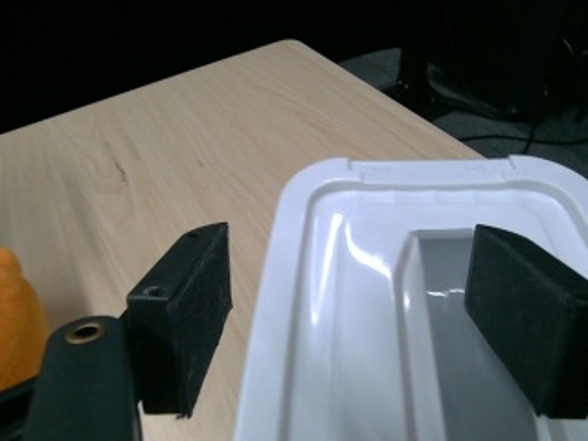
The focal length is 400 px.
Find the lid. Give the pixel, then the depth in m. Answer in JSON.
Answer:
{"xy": [326, 276], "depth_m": 0.181}

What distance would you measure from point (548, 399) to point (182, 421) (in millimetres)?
257

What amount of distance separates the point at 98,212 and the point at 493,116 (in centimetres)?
160.8

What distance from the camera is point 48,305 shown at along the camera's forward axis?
34.6cm

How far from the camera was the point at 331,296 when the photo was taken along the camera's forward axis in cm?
17.3

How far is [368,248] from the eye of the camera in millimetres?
189

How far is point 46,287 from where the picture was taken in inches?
14.16

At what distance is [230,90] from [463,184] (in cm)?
43.4

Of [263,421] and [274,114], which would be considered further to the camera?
[274,114]

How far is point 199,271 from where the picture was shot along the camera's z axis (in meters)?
0.080

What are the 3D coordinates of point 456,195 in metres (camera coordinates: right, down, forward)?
(0.087, -0.013, 0.209)

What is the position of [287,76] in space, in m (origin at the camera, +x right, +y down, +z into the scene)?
(-0.009, -0.211, 0.585)

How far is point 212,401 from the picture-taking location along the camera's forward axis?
0.912ft

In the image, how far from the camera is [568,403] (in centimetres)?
6.9

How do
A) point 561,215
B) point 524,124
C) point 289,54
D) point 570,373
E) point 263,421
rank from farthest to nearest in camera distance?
point 524,124, point 289,54, point 561,215, point 263,421, point 570,373

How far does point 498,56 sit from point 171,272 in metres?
1.704

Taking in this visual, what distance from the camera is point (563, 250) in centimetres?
18.1

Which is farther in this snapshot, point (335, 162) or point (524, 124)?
point (524, 124)
